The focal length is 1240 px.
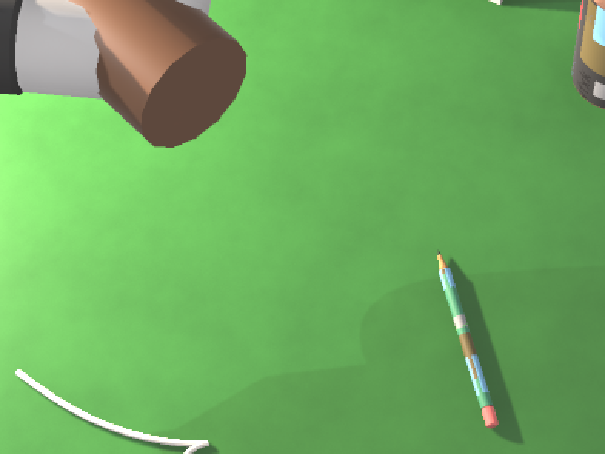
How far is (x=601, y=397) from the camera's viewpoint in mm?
809

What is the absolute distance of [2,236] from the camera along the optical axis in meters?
0.917

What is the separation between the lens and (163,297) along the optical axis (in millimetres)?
880

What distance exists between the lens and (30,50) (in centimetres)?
72.0

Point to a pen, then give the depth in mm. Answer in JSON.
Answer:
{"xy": [467, 343], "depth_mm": 829}

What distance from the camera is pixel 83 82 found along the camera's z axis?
73.0cm

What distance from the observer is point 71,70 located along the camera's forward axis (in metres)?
0.724
